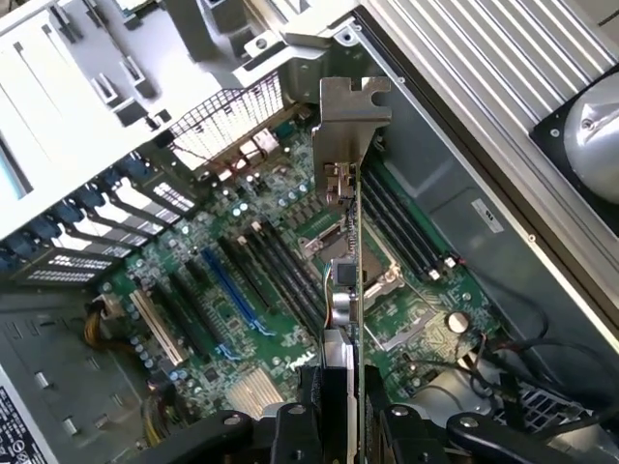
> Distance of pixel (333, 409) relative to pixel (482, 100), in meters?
Approx. 0.432 m.
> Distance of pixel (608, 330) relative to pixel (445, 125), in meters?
Approx. 0.167 m.
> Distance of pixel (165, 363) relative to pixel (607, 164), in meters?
Approx. 0.493 m.
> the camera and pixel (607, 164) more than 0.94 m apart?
No.
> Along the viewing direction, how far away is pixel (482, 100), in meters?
Approx. 0.443 m.
